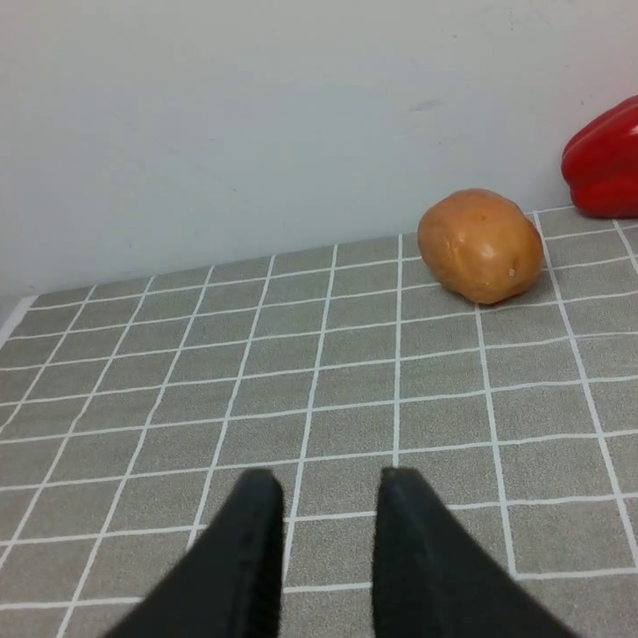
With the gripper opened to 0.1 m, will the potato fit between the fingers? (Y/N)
Y.
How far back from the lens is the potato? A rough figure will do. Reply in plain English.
Looking through the camera, the potato is about 0.46 m away.
